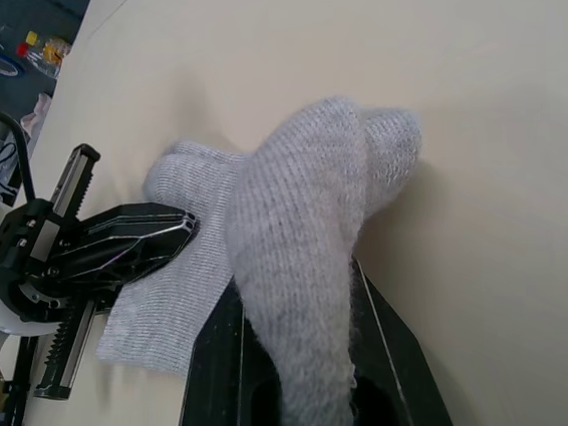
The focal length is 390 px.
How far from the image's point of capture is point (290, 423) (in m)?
0.057

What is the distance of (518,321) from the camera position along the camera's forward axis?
7.9 cm

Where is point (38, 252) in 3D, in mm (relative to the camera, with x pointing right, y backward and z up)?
(-108, -169, -17)

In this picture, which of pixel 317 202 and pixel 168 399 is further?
pixel 168 399

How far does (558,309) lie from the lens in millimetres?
76

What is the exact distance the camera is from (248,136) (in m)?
0.168

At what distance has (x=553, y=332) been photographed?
0.246 ft

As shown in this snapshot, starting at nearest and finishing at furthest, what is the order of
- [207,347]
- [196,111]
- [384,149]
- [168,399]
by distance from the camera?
1. [207,347]
2. [384,149]
3. [168,399]
4. [196,111]

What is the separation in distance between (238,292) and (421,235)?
51 millimetres

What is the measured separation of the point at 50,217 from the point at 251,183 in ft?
0.480

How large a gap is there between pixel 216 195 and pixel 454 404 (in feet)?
0.342

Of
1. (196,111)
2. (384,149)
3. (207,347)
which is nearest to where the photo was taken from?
(207,347)

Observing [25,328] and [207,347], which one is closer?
[207,347]

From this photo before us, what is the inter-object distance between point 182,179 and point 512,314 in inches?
5.08

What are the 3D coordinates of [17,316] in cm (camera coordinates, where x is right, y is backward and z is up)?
(-12.5, -18.1, -4.9)

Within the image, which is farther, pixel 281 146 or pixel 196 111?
pixel 196 111

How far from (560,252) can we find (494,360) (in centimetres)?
2.5

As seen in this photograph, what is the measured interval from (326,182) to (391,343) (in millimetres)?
29

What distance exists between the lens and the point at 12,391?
262 millimetres

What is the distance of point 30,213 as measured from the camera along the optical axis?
0.567ft

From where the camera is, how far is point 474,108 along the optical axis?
96mm

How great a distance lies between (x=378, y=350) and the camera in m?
0.060

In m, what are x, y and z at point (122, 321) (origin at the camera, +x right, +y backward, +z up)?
(-0.068, -0.165, -0.046)
